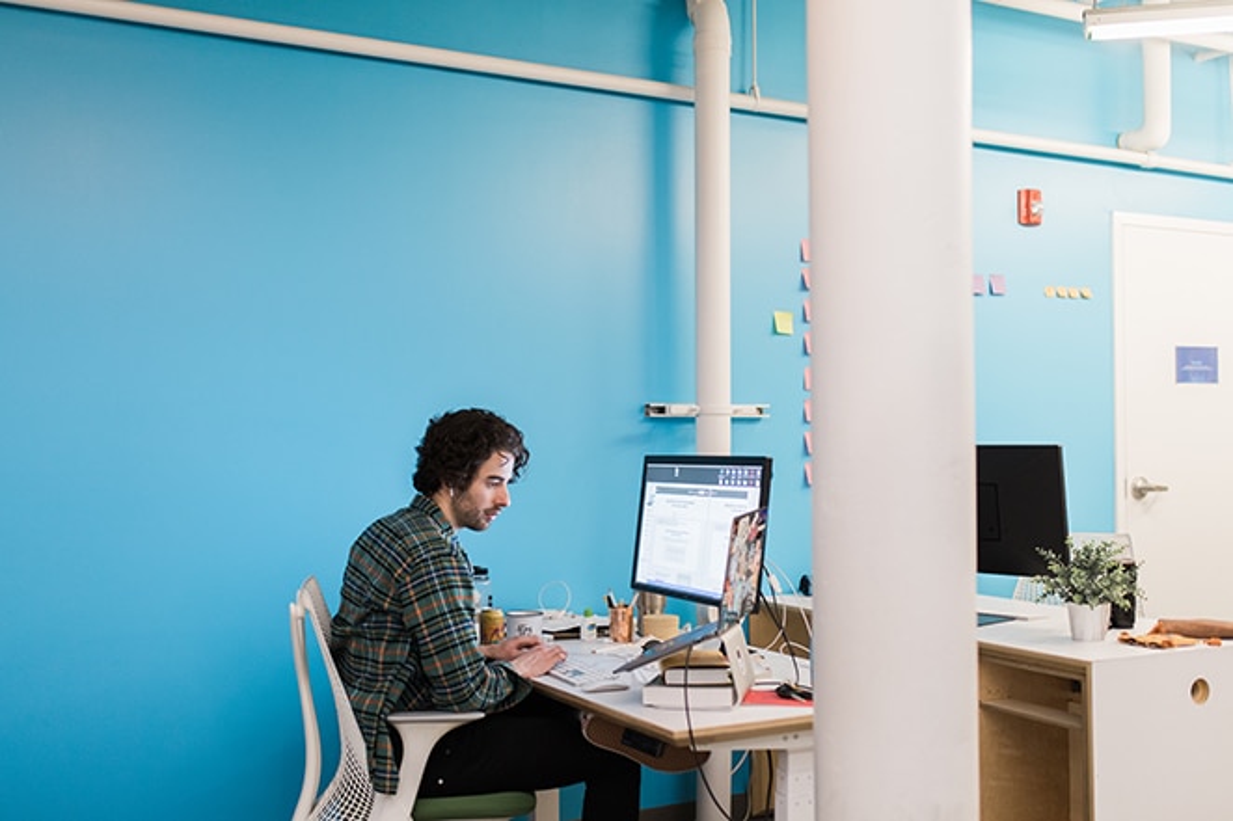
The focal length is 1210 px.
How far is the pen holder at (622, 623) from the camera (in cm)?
322.7
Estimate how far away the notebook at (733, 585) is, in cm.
239.3
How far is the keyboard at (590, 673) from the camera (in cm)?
273.2
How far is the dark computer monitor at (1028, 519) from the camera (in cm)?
326.0
